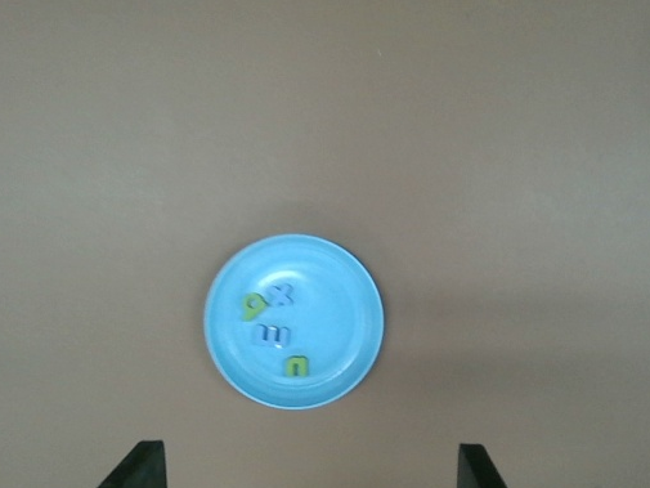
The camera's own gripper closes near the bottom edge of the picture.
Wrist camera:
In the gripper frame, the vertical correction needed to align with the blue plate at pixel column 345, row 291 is 1.6 centimetres up.
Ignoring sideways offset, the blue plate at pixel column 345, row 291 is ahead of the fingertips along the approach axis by 42.0 centimetres.
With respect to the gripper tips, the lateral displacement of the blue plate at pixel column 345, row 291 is 1.3 centimetres right.
